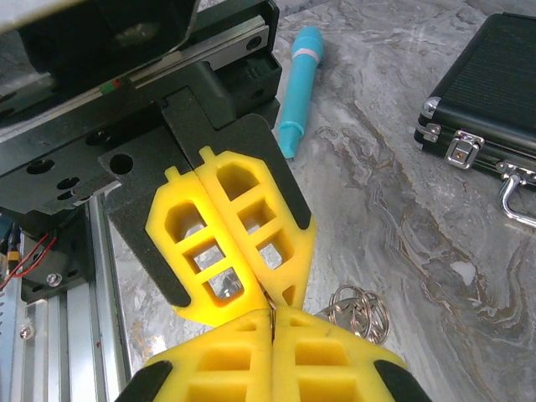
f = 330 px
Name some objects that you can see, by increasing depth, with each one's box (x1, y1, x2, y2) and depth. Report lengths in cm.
1. black hard case: [415, 13, 536, 175], 31.2 cm
2. teal marker pen: [279, 27, 323, 158], 44.9 cm

